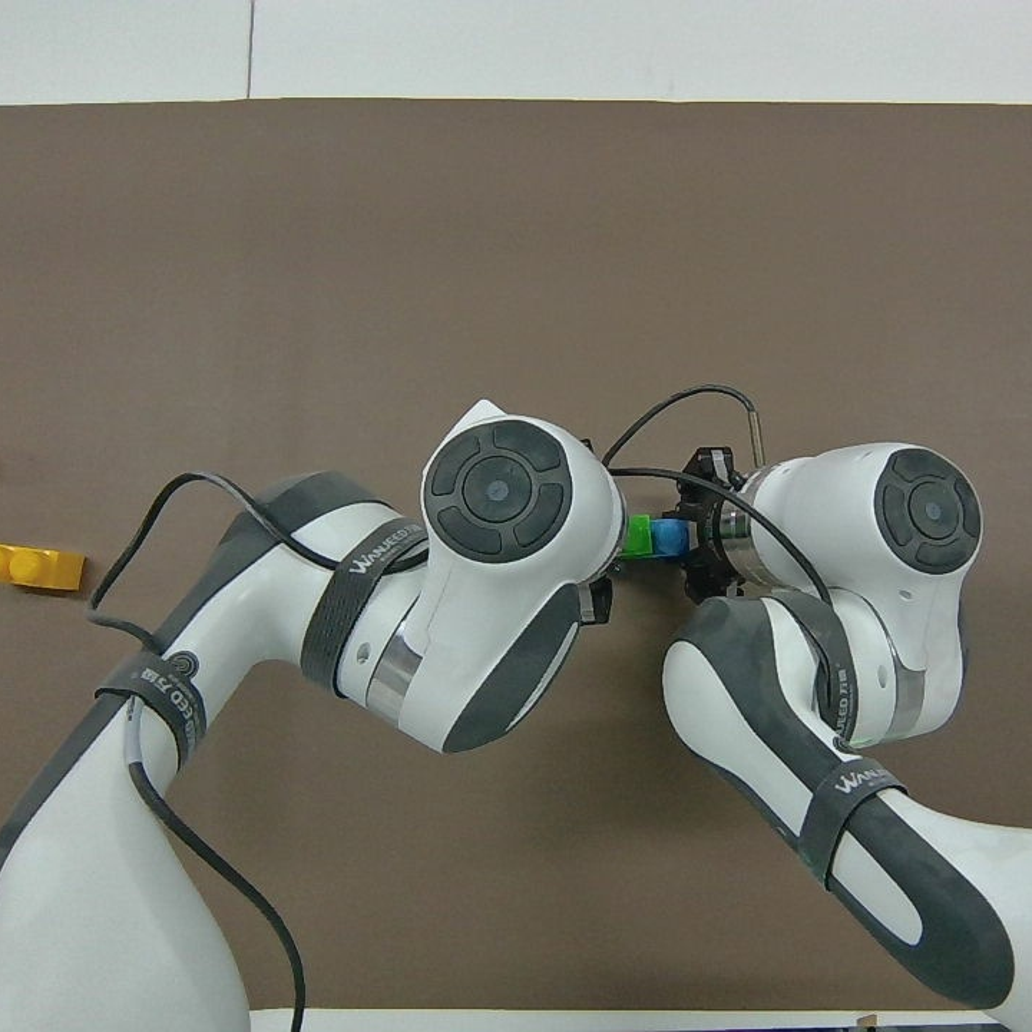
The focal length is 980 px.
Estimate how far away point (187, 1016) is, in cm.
35.1
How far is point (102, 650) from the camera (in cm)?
84.2
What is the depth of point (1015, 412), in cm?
87.3
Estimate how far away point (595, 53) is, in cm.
91.1
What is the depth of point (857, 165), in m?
0.89
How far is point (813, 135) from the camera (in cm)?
89.5
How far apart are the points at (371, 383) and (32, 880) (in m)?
0.57
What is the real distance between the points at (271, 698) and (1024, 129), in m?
0.84
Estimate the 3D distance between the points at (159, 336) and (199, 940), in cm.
65.9
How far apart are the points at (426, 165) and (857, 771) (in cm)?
68.5
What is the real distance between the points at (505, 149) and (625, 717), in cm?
52.0
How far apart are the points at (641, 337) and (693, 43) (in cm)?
28.6
